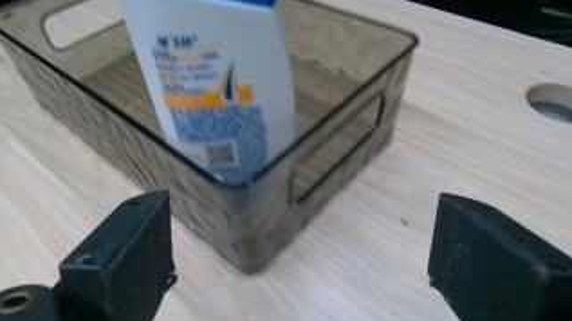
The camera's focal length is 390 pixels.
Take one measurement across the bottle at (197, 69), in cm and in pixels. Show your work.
Real size: about 5.7 cm
Edges: (148, 86), (285, 40)
Apparent size = sqrt((285 - 148)^2 + (86 - 40)^2) = 145 px
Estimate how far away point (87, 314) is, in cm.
6.7
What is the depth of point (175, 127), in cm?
16.9
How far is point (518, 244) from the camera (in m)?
0.072
